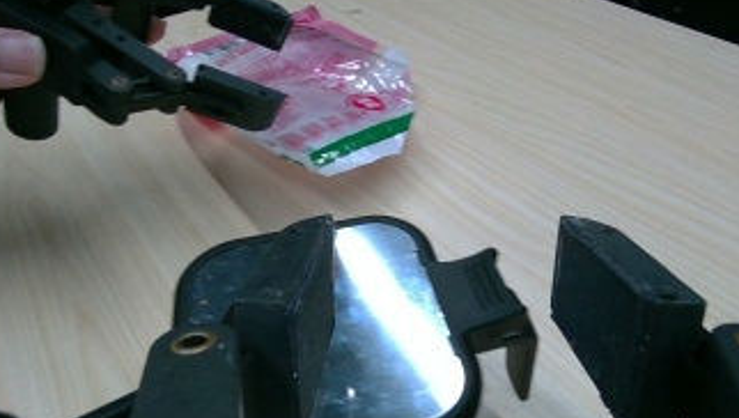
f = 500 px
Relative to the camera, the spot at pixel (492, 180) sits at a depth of 12 inches.
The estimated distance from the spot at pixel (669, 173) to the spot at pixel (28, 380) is 14 inches.
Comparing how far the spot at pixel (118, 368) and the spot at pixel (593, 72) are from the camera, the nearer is the spot at pixel (118, 368).
